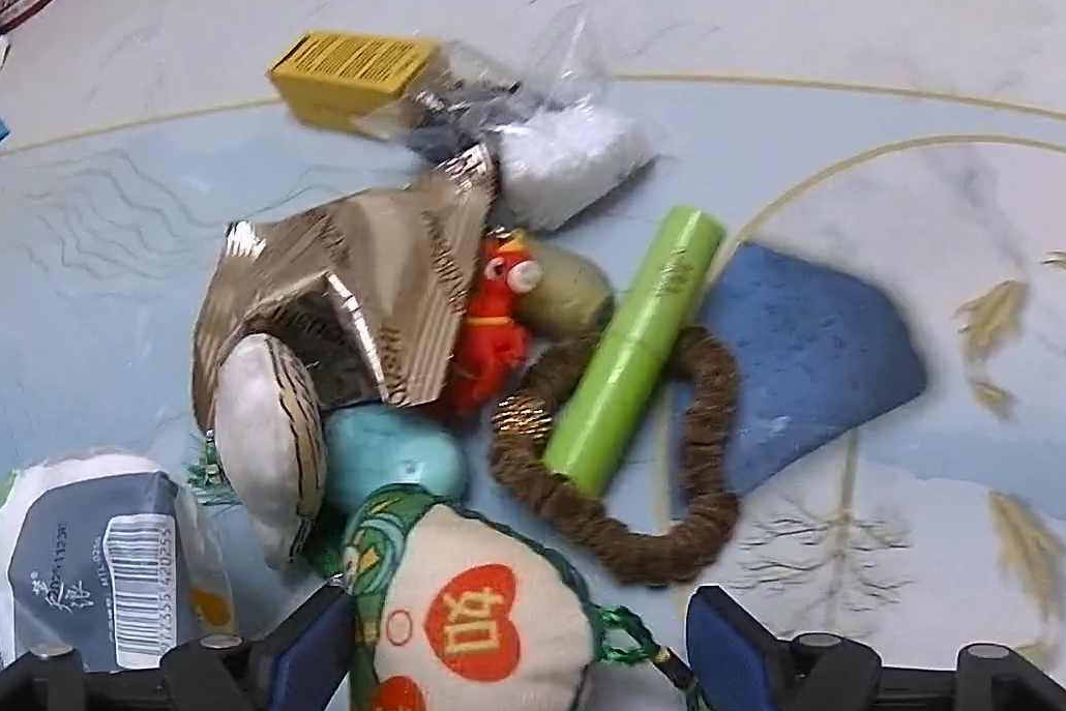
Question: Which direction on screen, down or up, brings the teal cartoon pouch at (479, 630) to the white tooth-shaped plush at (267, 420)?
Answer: up

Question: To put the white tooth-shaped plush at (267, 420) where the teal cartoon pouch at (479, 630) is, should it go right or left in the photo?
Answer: right

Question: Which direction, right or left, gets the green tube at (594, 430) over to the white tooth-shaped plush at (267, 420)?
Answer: left

